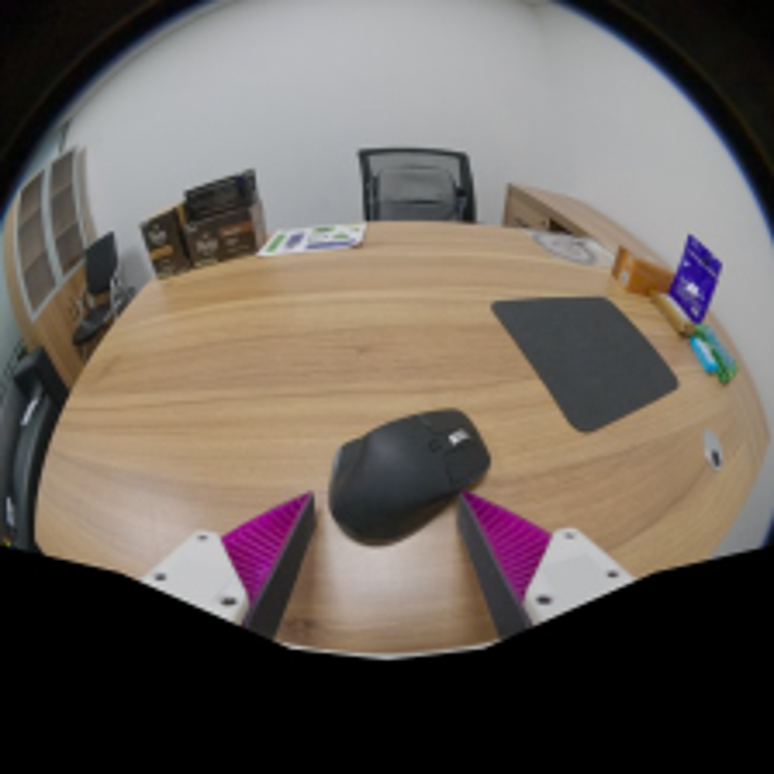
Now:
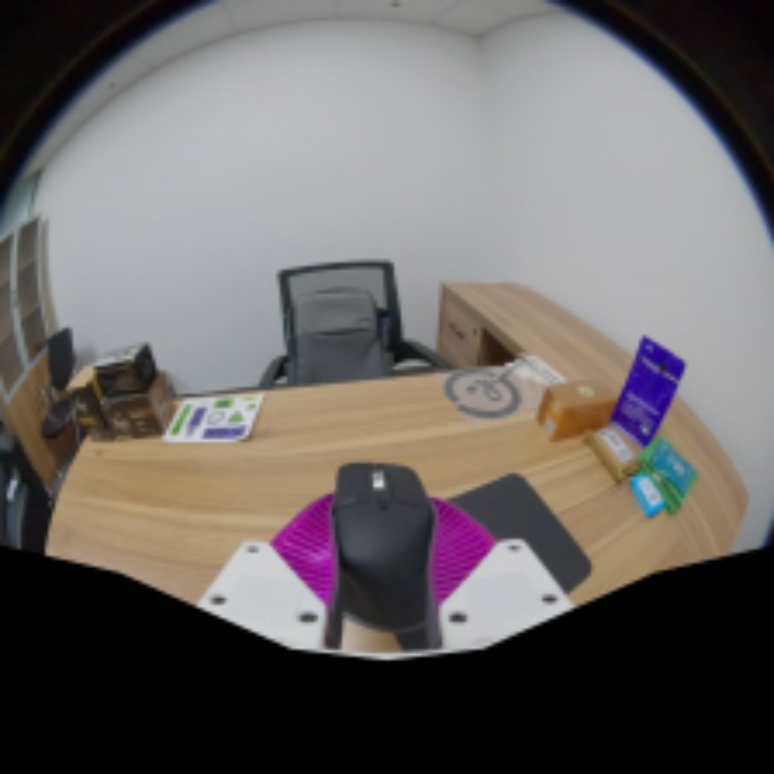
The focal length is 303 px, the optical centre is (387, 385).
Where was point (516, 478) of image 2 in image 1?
[604, 301]
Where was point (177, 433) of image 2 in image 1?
[274, 250]
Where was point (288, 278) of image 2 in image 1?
[367, 156]
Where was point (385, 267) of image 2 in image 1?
[461, 158]
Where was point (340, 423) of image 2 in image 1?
[448, 242]
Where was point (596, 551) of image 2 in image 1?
[676, 372]
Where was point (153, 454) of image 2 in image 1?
[245, 266]
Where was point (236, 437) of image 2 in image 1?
[345, 245]
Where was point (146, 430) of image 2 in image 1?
[238, 248]
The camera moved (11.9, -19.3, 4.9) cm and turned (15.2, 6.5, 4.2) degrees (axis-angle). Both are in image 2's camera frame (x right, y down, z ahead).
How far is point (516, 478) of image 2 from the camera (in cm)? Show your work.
In image 1: (604, 301)
Lens distortion: too large to triangulate
Depth by eye ≈ 41.0 cm
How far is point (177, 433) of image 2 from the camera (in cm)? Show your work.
In image 1: (274, 250)
Lens distortion: too large to triangulate
Depth by eye ≈ 47.5 cm
